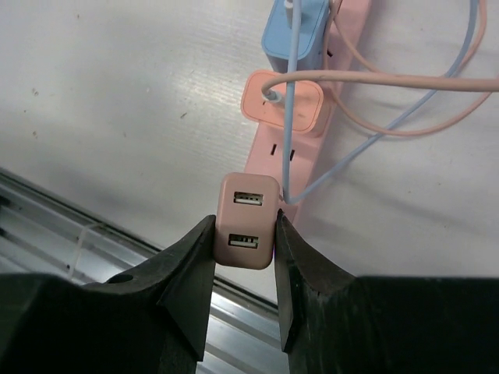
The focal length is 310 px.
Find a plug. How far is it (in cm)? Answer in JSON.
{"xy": [248, 202], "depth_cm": 13.0}
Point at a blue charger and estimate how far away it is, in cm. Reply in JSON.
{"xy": [276, 39], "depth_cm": 16.1}
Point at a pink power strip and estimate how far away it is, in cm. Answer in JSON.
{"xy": [266, 153], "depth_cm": 20.6}
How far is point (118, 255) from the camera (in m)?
0.267
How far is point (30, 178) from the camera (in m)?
0.297
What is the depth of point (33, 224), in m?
0.293
